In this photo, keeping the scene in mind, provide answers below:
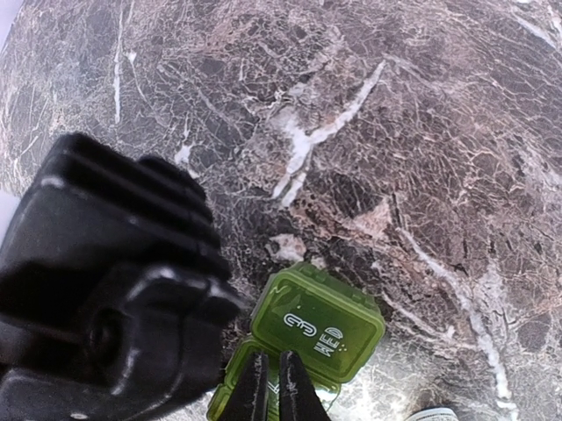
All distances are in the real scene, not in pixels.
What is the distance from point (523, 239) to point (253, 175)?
0.11 meters

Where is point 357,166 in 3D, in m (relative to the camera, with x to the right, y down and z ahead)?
(0.032, -0.017, 0.108)

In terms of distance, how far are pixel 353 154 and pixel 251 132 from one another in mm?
44

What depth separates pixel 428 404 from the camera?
0.10 metres

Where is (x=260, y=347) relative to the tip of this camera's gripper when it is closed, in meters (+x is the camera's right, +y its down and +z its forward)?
(-0.005, -0.004, 0.004)

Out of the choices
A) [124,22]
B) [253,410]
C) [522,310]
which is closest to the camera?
[253,410]

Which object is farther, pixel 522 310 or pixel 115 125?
pixel 115 125

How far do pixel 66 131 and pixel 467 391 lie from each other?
0.930 feet

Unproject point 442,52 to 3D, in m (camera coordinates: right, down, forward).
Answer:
(0.065, -0.061, 0.092)

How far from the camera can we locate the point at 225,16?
12.6cm

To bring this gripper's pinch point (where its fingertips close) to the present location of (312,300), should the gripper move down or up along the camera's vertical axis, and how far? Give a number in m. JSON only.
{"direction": "up", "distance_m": 0.024}

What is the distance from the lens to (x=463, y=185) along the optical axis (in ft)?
0.31

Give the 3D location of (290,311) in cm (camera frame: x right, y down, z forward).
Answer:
(0.6, 3.2, 9.3)

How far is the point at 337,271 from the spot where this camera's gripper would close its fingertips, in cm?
4.3

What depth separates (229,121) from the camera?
12.7 centimetres

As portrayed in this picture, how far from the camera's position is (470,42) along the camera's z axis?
87 millimetres

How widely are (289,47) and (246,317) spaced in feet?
0.39

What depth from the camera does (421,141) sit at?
9.9 cm

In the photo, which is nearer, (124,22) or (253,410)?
(253,410)

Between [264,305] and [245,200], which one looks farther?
[245,200]

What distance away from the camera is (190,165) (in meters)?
0.14

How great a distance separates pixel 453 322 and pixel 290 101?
10.9 cm

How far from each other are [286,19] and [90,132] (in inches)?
5.48

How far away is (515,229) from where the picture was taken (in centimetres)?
8.6

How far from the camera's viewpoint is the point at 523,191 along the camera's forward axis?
0.276 feet

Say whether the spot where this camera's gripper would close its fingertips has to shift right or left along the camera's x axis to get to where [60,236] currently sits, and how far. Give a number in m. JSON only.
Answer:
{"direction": "left", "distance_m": 0.019}

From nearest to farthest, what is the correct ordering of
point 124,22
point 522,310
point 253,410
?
point 253,410, point 522,310, point 124,22
